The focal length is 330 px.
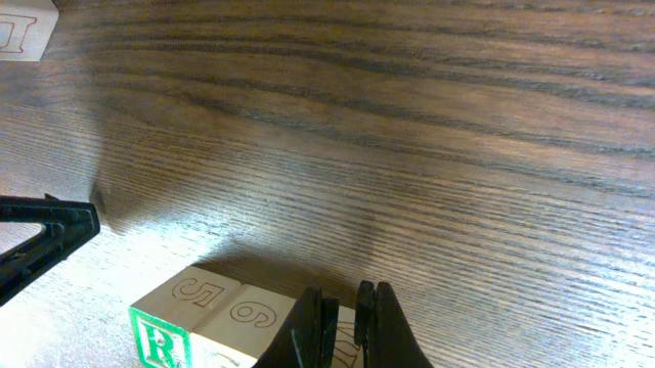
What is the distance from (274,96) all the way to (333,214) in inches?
1.70

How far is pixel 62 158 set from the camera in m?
0.17

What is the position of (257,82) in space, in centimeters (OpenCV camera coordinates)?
(-2.2, -3.3, 10.9)

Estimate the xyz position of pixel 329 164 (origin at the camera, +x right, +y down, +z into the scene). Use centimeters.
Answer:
(0.1, -0.6, 10.7)

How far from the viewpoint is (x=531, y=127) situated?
8.2cm

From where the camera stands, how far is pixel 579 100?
77mm

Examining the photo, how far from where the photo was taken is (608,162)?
0.08 m

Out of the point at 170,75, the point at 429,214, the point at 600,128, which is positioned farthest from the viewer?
the point at 170,75

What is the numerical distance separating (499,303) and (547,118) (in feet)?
0.18

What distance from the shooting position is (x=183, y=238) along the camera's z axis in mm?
146

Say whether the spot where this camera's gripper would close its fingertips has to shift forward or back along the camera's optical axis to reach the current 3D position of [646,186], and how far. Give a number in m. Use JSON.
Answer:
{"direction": "back", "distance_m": 0.018}

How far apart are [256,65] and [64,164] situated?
4.99 inches

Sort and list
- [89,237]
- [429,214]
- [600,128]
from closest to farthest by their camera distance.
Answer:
[600,128] → [429,214] → [89,237]

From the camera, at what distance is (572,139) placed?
7.9cm

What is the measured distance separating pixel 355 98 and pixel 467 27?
3.4 cm

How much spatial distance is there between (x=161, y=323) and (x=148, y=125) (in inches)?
3.02

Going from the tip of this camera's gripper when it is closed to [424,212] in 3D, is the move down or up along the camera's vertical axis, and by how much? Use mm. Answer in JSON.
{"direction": "up", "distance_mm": 26}

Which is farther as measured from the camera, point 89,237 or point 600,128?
point 89,237

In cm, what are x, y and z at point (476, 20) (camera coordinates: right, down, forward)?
(3.7, -3.9, 8.0)

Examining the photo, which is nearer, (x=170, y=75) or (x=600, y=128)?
(x=600, y=128)

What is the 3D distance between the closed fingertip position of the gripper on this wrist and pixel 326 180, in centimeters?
3.8

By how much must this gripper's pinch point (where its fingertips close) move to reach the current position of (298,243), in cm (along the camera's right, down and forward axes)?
(-0.9, -1.3, 2.7)

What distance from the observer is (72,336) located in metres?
0.22

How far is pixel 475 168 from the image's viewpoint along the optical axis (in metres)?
0.09

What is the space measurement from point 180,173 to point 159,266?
0.179 feet

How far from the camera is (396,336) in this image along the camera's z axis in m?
0.06

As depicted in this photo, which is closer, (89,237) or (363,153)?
(363,153)
